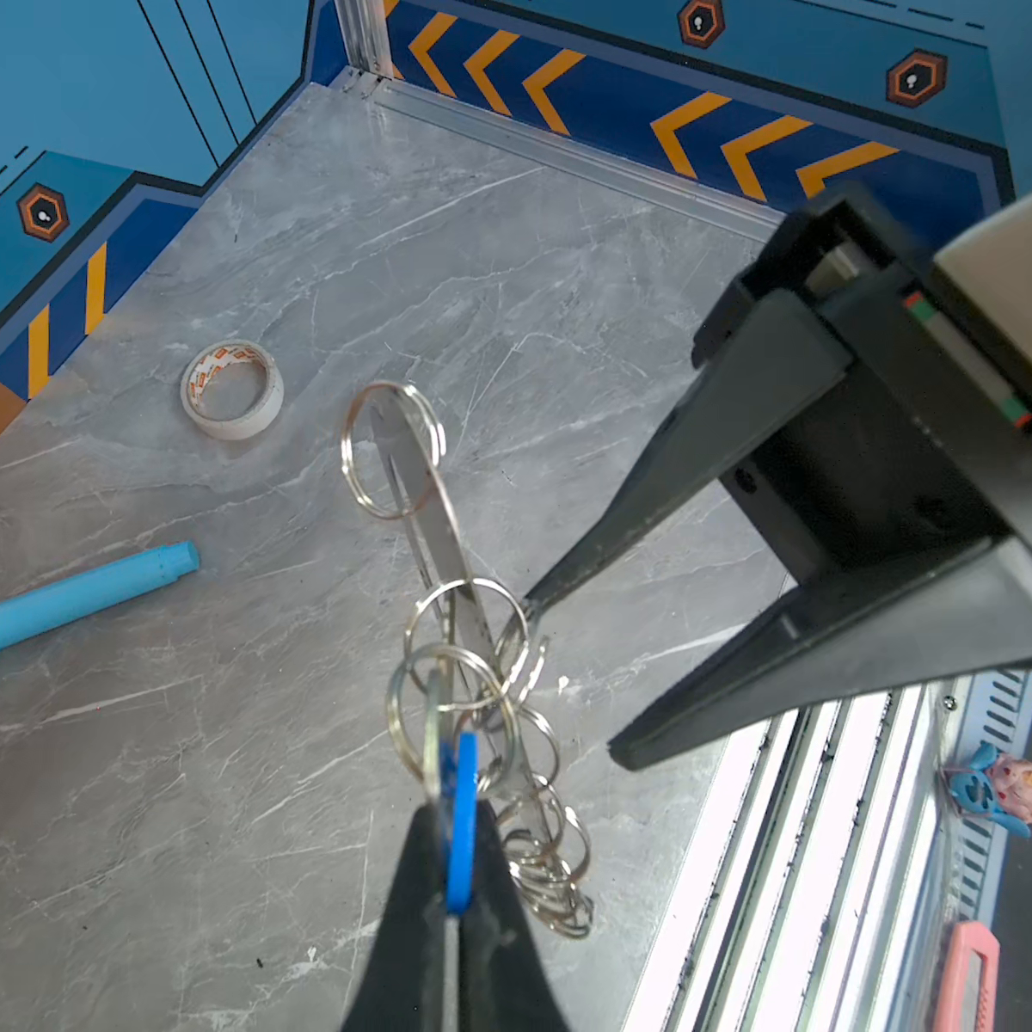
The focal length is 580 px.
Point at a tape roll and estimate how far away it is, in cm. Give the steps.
Location: (230, 353)
Opposite edges: (195, 422), (271, 357)
Apparent span = √((271 - 195)² + (422 - 357)²) = 100 px
Real span ≈ 9.2 cm
Distance = focal length × real span / apparent span = 580 × 9.2 / 100 = 53.4 cm
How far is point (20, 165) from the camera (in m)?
0.499
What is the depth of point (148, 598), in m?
0.503
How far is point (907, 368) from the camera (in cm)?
11.0
